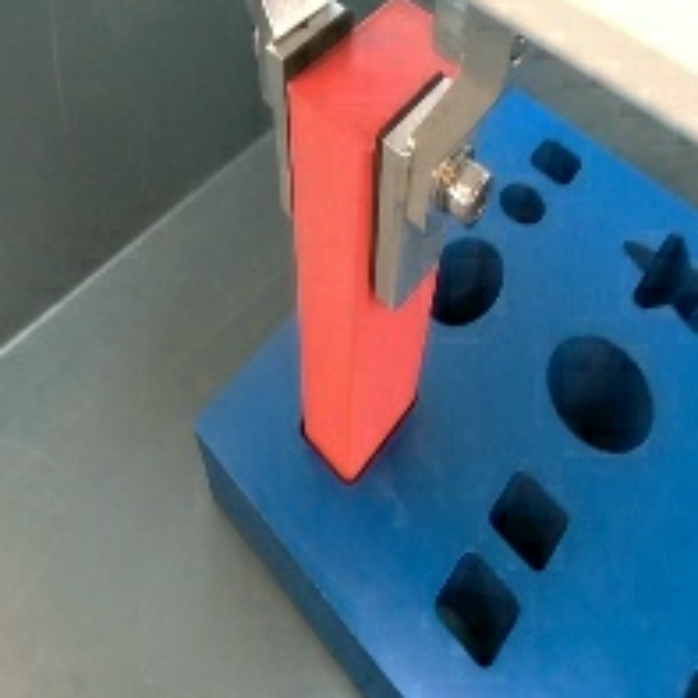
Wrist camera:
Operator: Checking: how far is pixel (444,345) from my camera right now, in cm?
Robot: 23.1
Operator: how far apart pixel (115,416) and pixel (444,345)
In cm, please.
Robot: 15.8
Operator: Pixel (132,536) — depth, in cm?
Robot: 23.7
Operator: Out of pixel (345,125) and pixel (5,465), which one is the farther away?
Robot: pixel (5,465)
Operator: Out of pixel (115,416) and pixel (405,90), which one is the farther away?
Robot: pixel (115,416)
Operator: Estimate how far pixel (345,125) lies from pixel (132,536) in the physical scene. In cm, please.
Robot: 18.2
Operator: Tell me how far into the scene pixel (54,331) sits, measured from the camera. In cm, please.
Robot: 28.2
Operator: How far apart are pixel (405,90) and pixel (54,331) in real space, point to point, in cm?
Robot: 23.5
